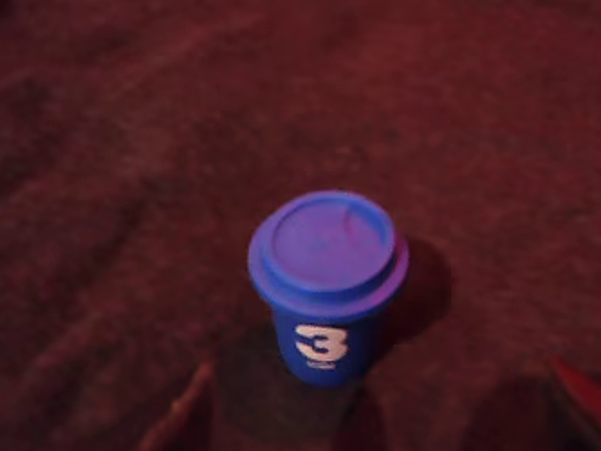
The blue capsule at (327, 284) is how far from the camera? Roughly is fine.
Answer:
Roughly 0.17 m.
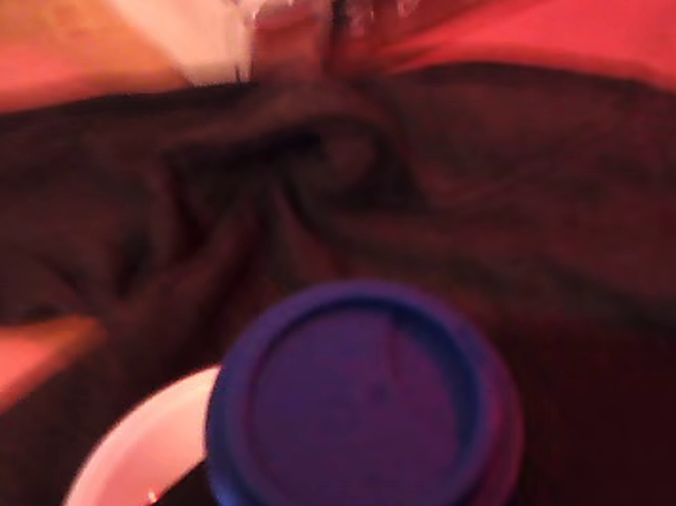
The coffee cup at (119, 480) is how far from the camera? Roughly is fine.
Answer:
Roughly 0.17 m.
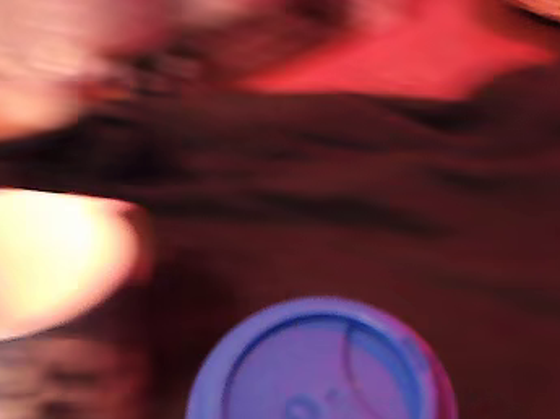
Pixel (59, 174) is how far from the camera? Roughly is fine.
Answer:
Roughly 0.40 m.
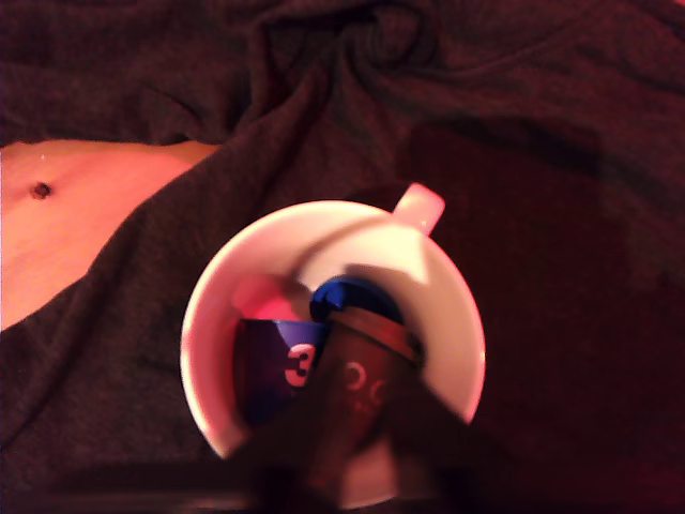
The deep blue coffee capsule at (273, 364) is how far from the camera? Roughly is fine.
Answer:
Roughly 0.16 m.
